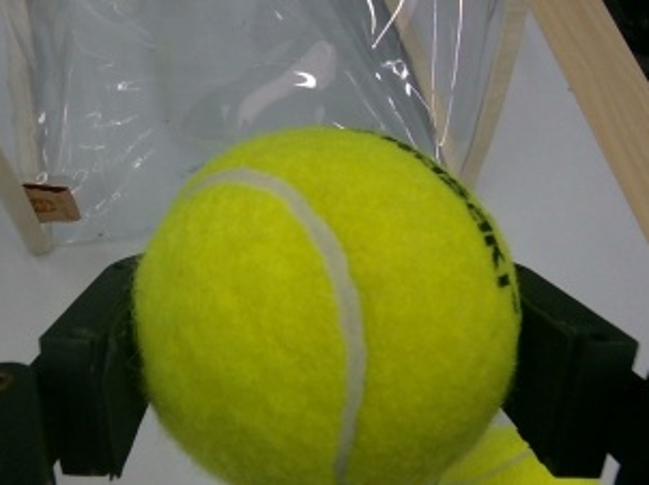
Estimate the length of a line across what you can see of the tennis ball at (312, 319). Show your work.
True span ≈ 5.8 cm
Edges: (139, 347), (515, 287)
Span in the image = sqrt((515 - 139)^2 + (347 - 287)^2) = 381 px
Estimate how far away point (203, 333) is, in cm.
6.3
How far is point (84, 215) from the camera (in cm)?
24.9
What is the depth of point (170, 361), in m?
0.07
